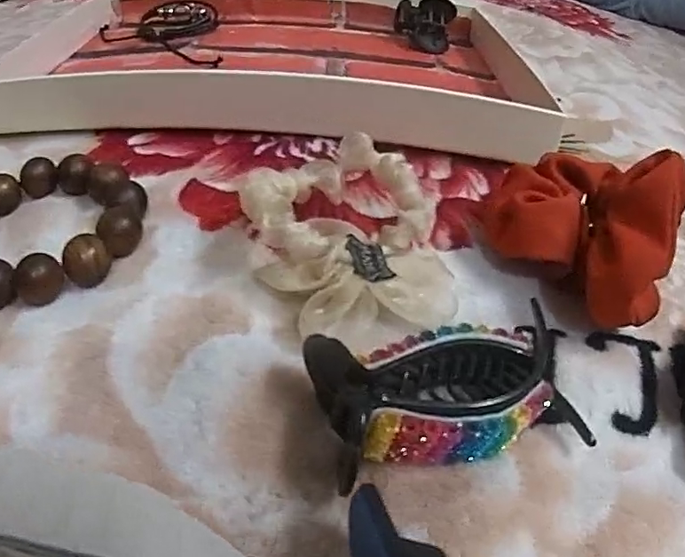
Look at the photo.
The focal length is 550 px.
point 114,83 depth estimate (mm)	253
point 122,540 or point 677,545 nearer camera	point 122,540
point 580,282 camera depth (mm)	199
